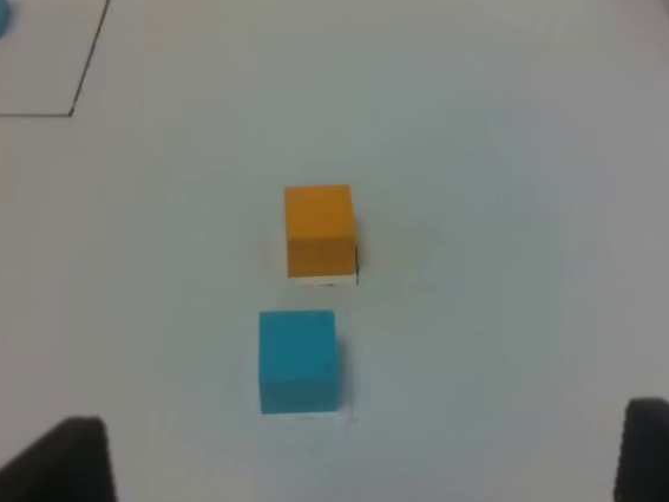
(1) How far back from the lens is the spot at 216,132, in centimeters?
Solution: It's about 51.9 centimeters away.
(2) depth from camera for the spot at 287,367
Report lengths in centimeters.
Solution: Its depth is about 36.0 centimeters.
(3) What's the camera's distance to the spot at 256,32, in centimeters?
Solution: Roughly 59.9 centimeters.
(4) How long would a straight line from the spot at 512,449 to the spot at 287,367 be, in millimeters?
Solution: Estimated: 127 millimeters.
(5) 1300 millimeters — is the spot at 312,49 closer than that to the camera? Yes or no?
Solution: yes
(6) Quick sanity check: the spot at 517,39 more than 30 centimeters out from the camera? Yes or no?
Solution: yes
